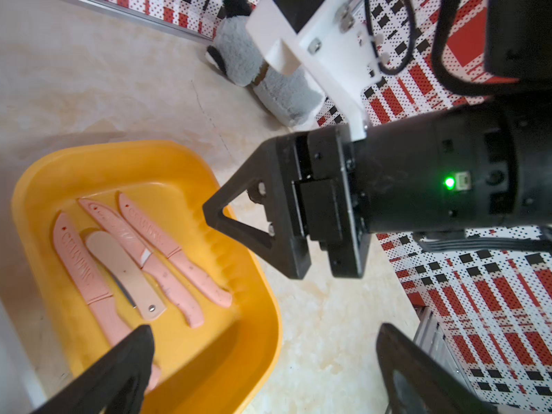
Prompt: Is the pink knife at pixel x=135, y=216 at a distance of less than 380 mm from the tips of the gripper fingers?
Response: Yes.

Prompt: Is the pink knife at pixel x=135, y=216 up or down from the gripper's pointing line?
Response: Down.

